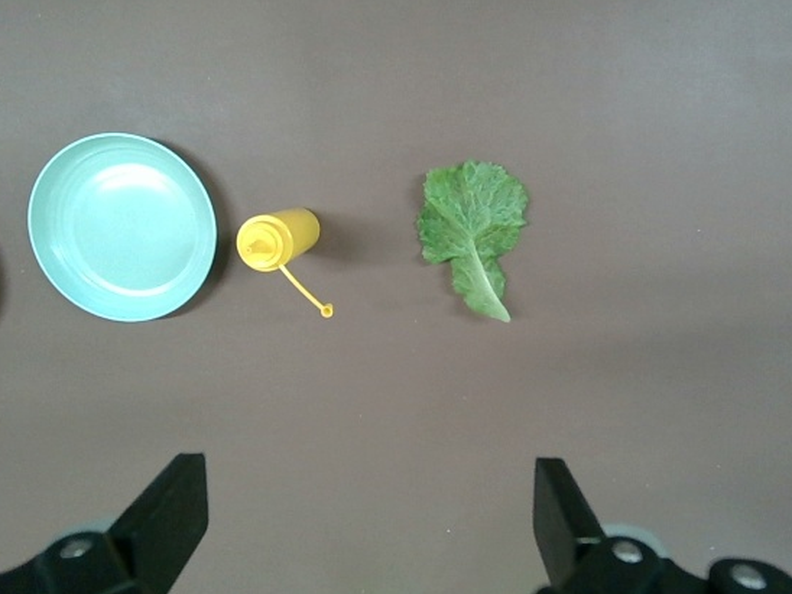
<question>With the origin at the yellow squeeze bottle @ x=272, y=239 and x increasing to the right in the image, is the leaf's x coordinate negative or positive?
A. negative
B. positive</question>
<answer>B</answer>
<question>Which side of centre would the yellow squeeze bottle @ x=272, y=239 appear on in a copy of this photo wrongly mirrored left-to-right once, right or left?
A. right
B. left</question>
<answer>A</answer>
